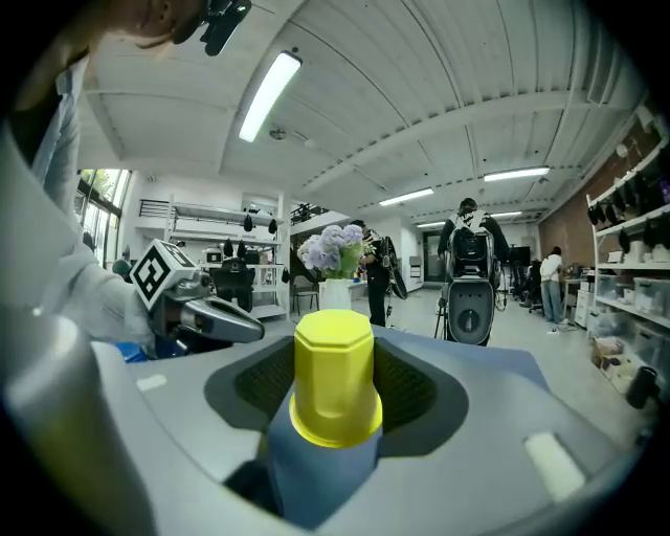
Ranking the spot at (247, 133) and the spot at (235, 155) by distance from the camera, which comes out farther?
The spot at (235, 155)

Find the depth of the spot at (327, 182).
10.1 feet

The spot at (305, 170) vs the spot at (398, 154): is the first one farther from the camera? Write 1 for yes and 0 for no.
1

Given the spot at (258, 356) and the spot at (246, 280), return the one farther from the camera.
The spot at (246, 280)

